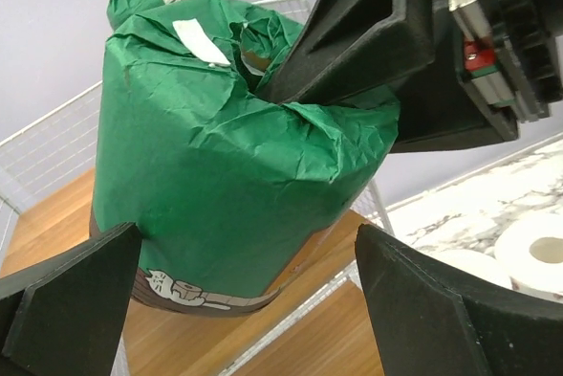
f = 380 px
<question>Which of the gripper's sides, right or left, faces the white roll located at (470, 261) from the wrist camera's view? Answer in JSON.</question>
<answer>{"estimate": "right"}</answer>
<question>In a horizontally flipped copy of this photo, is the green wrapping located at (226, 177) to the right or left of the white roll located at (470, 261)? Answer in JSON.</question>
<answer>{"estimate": "right"}</answer>
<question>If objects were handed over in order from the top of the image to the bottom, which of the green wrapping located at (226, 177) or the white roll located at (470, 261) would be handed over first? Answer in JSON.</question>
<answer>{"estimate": "the green wrapping"}</answer>
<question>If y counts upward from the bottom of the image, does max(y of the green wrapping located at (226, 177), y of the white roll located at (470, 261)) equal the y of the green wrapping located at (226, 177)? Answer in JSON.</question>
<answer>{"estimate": "yes"}</answer>
